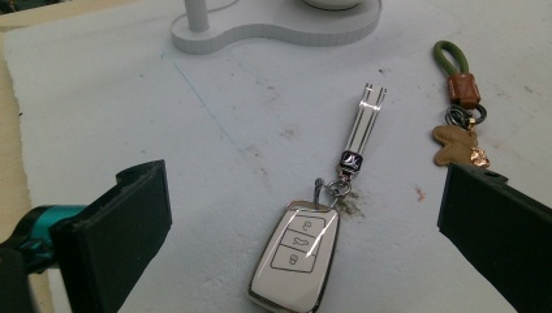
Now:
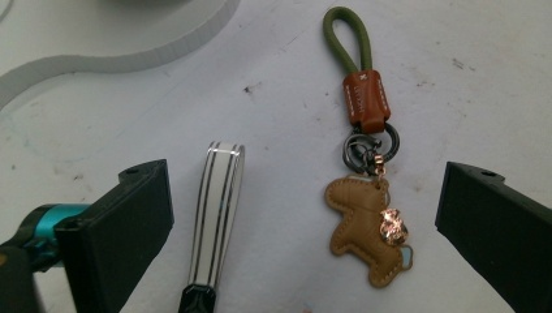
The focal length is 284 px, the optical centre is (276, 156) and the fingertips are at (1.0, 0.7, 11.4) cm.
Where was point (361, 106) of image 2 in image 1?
[461, 90]
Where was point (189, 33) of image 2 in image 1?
[350, 31]
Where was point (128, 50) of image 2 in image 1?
[310, 31]
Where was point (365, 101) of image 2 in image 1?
[464, 88]
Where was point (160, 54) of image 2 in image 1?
[329, 38]
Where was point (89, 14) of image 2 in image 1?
[285, 9]
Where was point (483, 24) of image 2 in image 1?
[549, 72]
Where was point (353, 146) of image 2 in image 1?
[452, 112]
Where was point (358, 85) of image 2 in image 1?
[460, 79]
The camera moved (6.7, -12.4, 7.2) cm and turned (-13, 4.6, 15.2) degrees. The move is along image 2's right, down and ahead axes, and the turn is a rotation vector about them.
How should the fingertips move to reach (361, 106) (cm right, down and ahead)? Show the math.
Match in image 1: (461, 90)
Lens distortion: small
Without the rotation = (461, 90) rotated by (13, -4.6, -15.2) degrees = (414, -25)
Parallax in y = -25 - 106 = -131 px
Pixels from centre = -25 - 156 = -181 px
Depth = (focal length * move down - pixels from centre * move ahead) / parallax = (284 * (-12.4) - (-181) * 7.2) / (-131) = (-3521.6 - (-1303.2)) / (-131) = -2218.4 / (-131) = 16.9 cm
Right of the camera = (x - centre x) * depth / focal length = (361 - 276) * 16.9 / 284 = 5.1 cm
Down from the camera = (y - centre y) * depth / focal length = (106 - 156) * 16.9 / 284 = -3.0 cm
Offset = (right, down, depth) - fingertips = (5.1, -3.0, 16.9) - (1.0, 0.7, 11.4) = (4.1, -3.7, 5.5) cm
Between the fingers? no
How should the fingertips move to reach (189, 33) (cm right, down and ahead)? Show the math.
Match in image 1: (350, 31)
Lens distortion: small
Without the rotation = (350, 31) rotated by (13, -4.6, -15.2) degrees = (286, -68)
Parallax in y = -68 - 33 = -101 px
Pixels from centre = -68 - 156 = -224 px
Depth = (focal length * move down - pixels from centre * move ahead) / parallax = (284 * (-12.4) - (-224) * 7.2) / (-101) = (-3521.6 - (-1612.8)) / (-101) = -1908.8 / (-101) = 18.9 cm
Right of the camera = (x - centre x) * depth / focal length = (189 - 276) * 18.9 / 284 = -5.8 cm
Down from the camera = (y - centre y) * depth / focal length = (33 - 156) * 18.9 / 284 = -8.2 cm
Offset = (right, down, depth) - fingertips = (-5.8, -8.2, 18.9) - (1.0, 0.7, 11.4) = (-6.8, -8.9, 7.5) cm
Between the fingers? no
